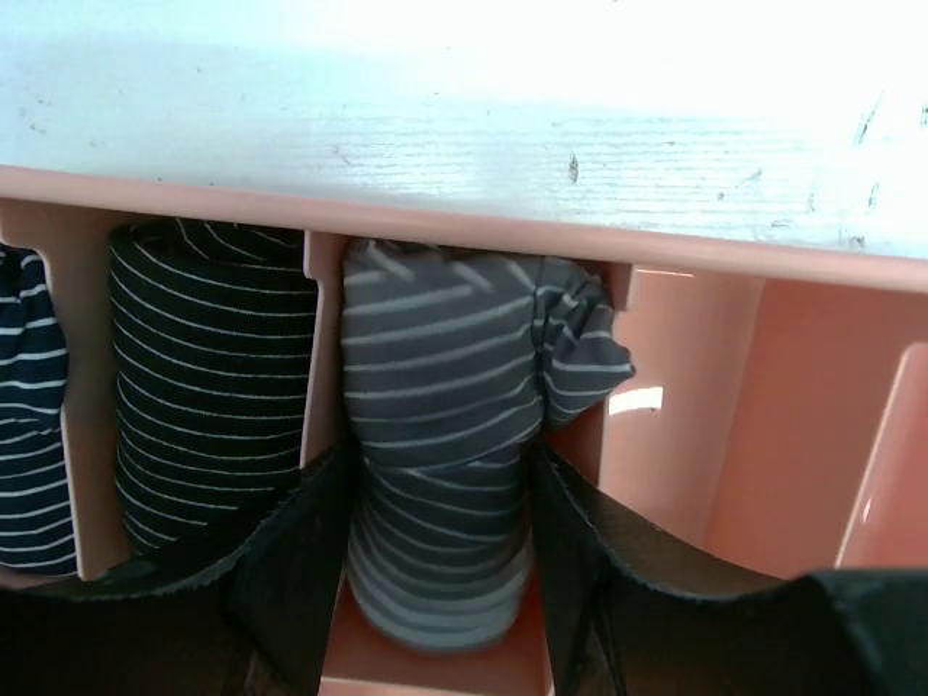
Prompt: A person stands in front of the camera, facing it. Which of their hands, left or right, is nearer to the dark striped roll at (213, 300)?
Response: right

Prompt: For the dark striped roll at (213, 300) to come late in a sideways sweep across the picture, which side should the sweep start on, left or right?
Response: right

